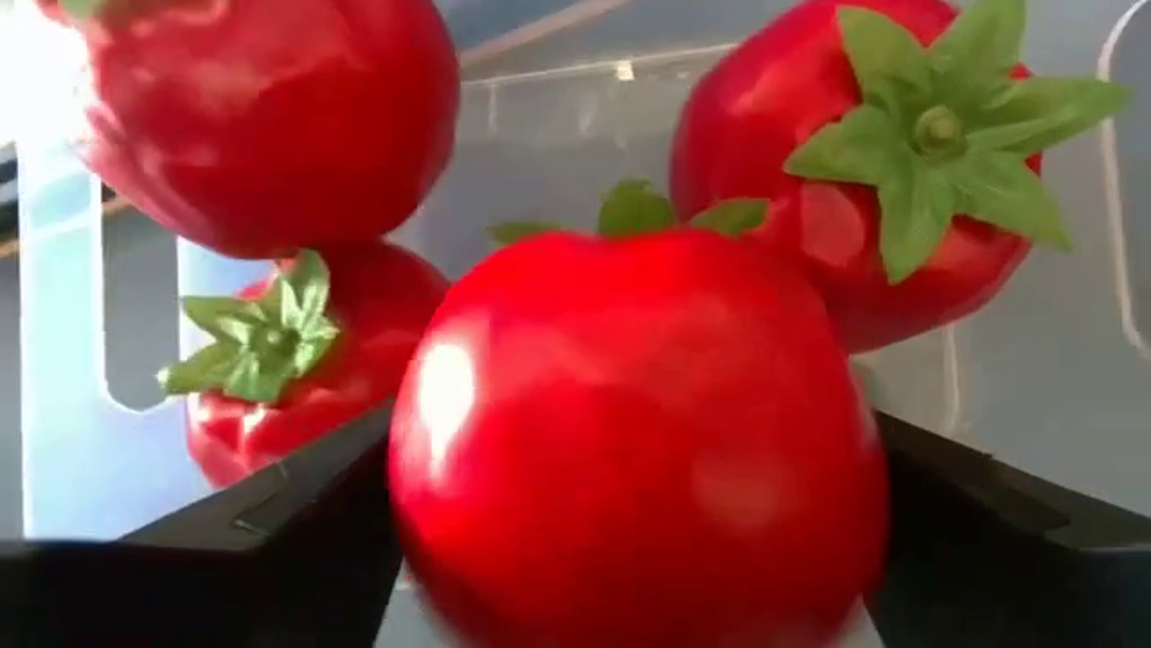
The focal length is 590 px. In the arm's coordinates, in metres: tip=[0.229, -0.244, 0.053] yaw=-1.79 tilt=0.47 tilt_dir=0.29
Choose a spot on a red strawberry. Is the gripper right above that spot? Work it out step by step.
Red strawberry: at (639, 450)
Going straight down, the gripper lands at: (629, 425)
Offset right in the picture ≈ 0.009 m
Offset up in the picture ≈ 0.003 m
Picture right, in the arm's axes = (cos(yaw), sin(yaw)) = (cos(-1.79), sin(-1.79)) = (-0.217, -0.976)
Picture up, in the arm's axes = (-sin(yaw), cos(yaw)) = (0.976, -0.217)
Move = offset right × picture right + offset up × picture up = 0.009 × (-0.217, -0.976) + 0.003 × (0.976, -0.217) = (0.001, -0.009) m
Goal = tip + move = (0.229, -0.244) + (0.001, -0.009) = (0.230, -0.253) m
Length of the move = √(0.001² + (-0.009)²) = 0.009 m
Lined up (within 0.02 m)? 0.009 < 0.02, so yes
